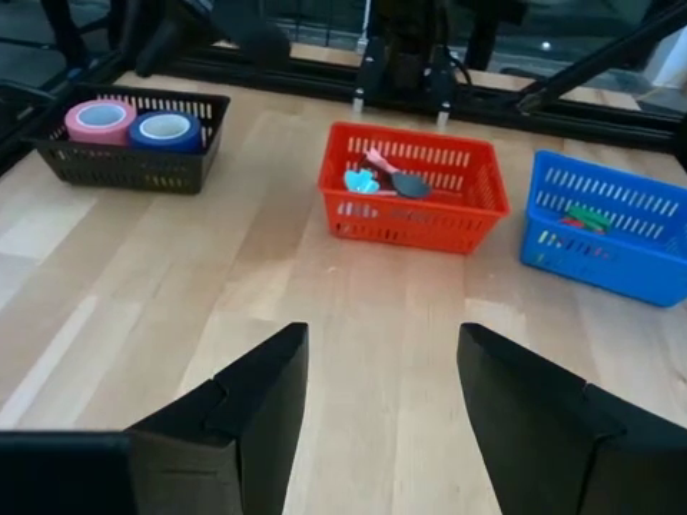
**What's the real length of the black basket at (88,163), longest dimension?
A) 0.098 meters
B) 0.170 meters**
B

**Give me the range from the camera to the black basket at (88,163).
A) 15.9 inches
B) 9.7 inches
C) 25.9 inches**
A

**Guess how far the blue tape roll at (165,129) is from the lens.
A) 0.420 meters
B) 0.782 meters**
A

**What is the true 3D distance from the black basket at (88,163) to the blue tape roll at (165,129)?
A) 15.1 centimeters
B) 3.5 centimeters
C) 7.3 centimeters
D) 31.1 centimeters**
C

